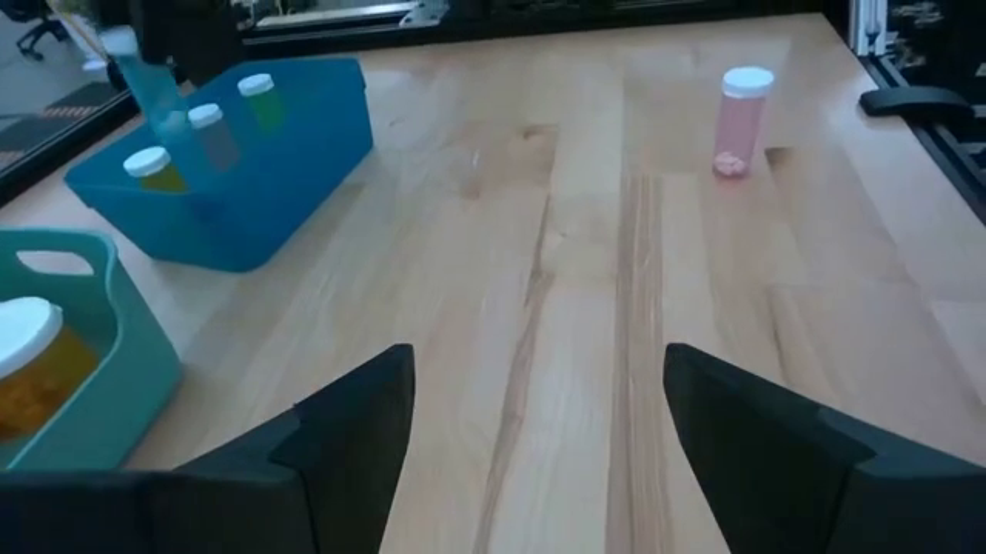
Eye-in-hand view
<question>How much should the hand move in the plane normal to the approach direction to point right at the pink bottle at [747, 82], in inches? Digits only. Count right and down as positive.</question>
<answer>(5.1, -2.6)</answer>
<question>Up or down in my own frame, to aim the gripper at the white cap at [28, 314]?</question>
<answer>down</answer>
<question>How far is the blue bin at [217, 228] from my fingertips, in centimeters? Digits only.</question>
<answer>25.6</answer>
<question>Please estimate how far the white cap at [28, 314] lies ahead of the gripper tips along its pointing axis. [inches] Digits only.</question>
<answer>3.7</answer>
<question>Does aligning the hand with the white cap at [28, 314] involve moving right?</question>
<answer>No.</answer>
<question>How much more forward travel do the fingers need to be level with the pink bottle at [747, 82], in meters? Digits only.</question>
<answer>0.202</answer>
